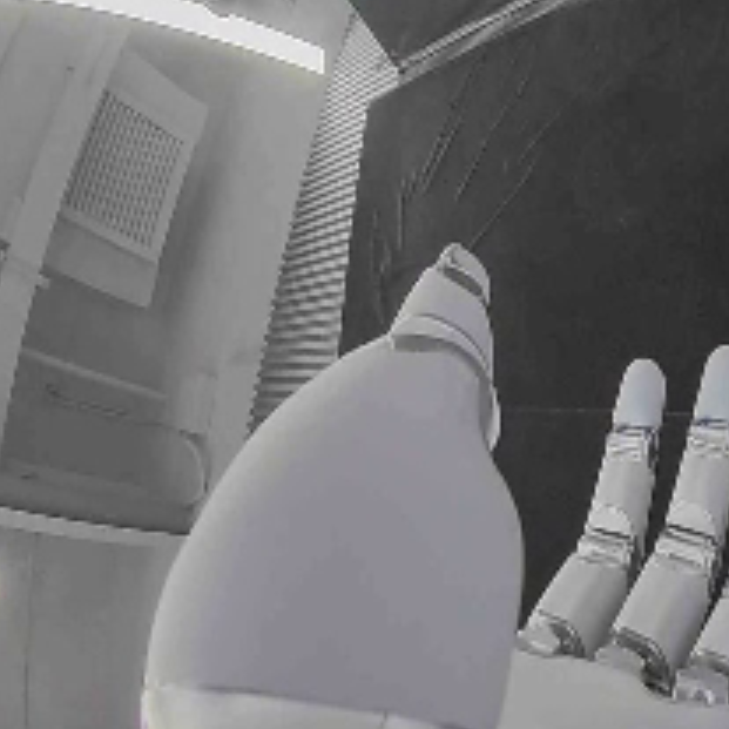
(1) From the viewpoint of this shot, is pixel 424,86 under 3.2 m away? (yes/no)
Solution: Yes.
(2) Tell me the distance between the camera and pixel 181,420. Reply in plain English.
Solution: The camera sees pixel 181,420 at a depth of 1.95 m.
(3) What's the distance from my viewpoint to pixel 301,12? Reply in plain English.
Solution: The depth of pixel 301,12 is 2.17 m.
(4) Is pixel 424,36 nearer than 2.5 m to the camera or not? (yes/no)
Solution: Yes.
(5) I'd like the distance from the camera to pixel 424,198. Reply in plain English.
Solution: By my estimate, pixel 424,198 is 1.24 m from the camera.
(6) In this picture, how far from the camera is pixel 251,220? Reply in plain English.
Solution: The distance from the camera to pixel 251,220 is 2.21 m.
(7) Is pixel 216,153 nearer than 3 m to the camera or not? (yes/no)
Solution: Yes.
